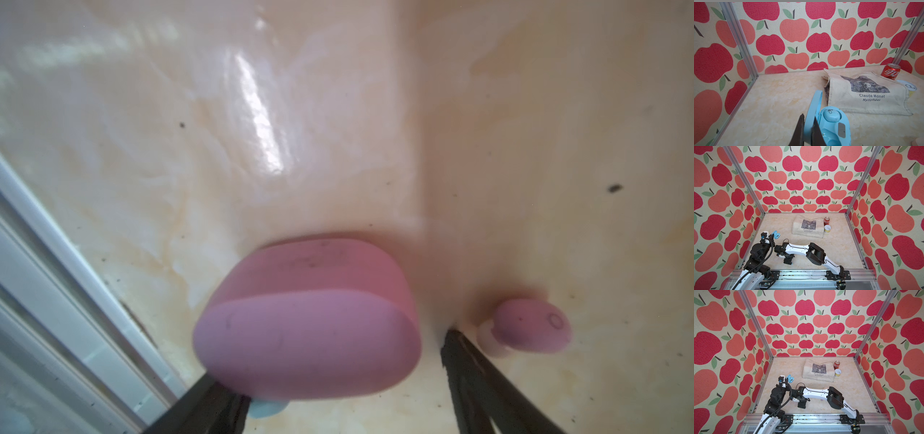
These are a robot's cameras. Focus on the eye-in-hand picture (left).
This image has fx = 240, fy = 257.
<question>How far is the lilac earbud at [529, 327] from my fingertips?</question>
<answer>62 mm</answer>
